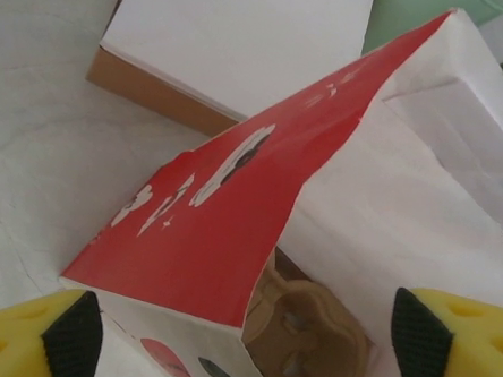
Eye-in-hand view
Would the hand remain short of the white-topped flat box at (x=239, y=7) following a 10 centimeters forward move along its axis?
Yep
